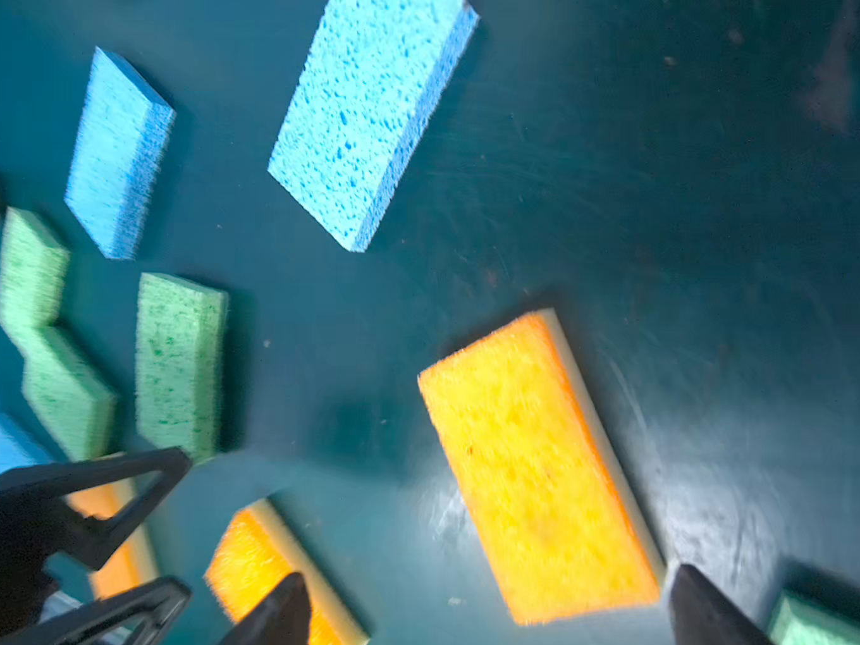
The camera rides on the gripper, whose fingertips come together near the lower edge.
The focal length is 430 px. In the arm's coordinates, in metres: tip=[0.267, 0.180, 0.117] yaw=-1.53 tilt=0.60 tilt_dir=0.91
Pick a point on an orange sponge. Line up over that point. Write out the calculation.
Orange sponge: pixel (532, 466)
Going straight down, the gripper lands at: (578, 459)
Offset right in the picture: about -0.020 m
Offset up in the picture: about -0.006 m
Picture right, in the arm's axes = (cos(yaw), sin(yaw)) = (cos(-1.53), sin(-1.53)) = (0.041, -0.999)
Picture up, in the arm's axes = (-sin(yaw), cos(yaw)) = (0.999, 0.041)
Move = offset right * picture right + offset up * picture up = -0.020 * (0.041, -0.999) + (-0.006) * (0.999, 0.041) = (-0.007, 0.020) m
Target = tip + move = (0.267, 0.180) + (-0.007, 0.020) = (0.260, 0.200) m
Distance to move = sqrt((-0.007)^2 + 0.020^2) = 0.021 m
Lined up before the move (within 0.02 m)? 0.021 >= 0.02, so no
